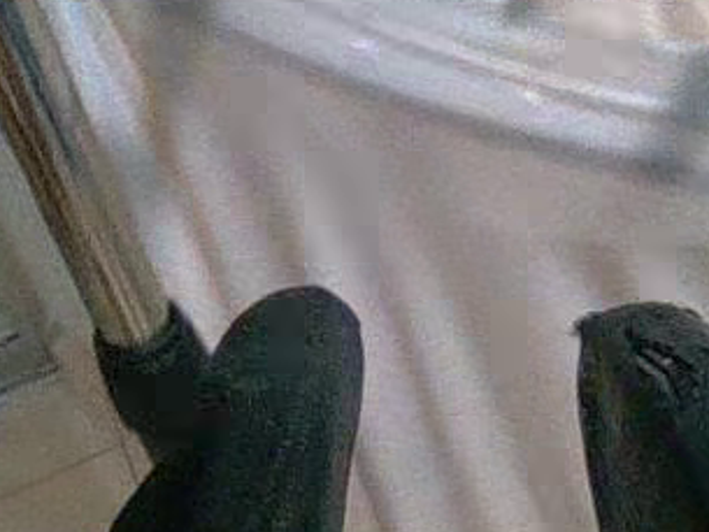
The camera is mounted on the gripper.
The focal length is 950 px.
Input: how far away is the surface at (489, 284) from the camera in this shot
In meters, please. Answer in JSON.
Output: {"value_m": 0.309}
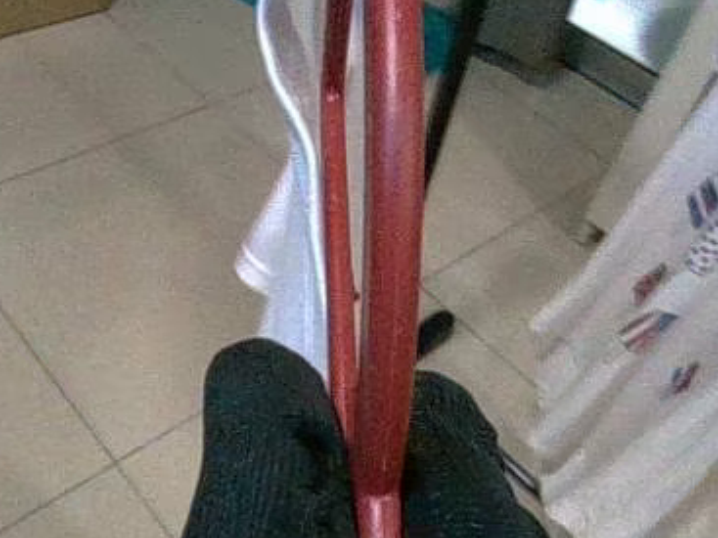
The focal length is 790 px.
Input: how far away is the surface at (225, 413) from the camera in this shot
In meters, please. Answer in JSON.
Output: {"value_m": 0.076}
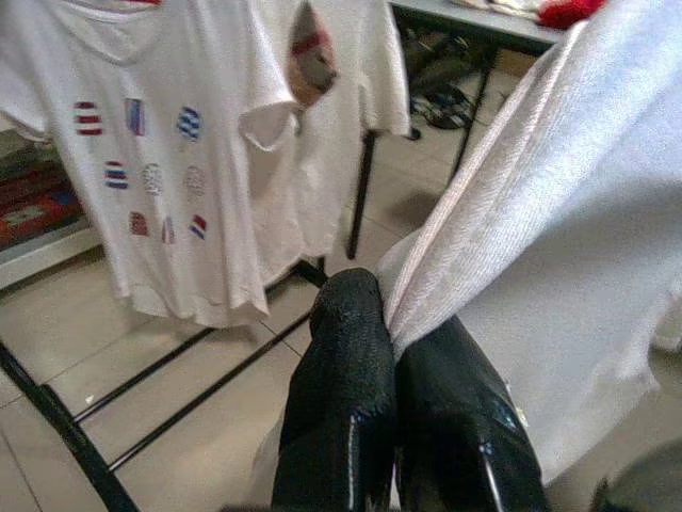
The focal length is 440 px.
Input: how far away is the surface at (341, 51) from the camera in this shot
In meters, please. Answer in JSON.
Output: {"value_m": 0.706}
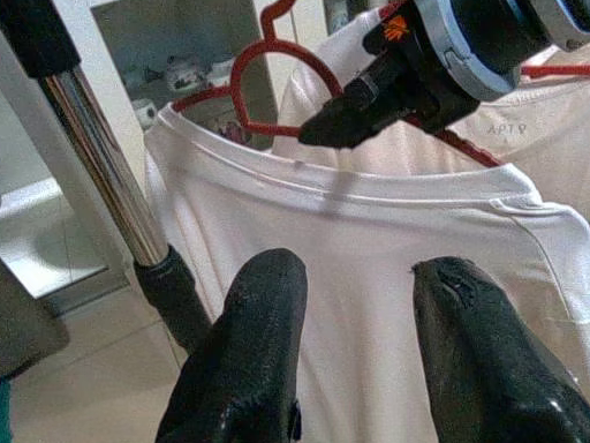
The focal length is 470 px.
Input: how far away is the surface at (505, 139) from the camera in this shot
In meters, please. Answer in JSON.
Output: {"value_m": 0.395}
